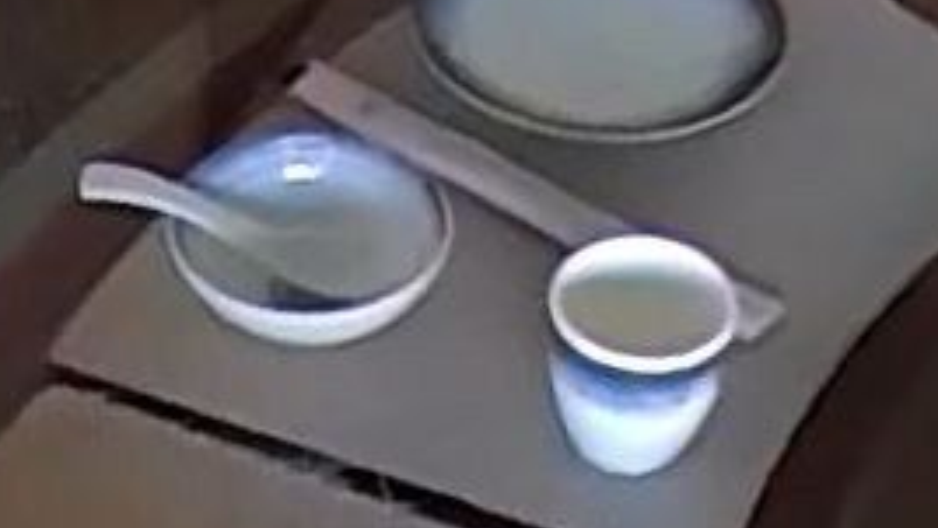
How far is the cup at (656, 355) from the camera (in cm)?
82.5
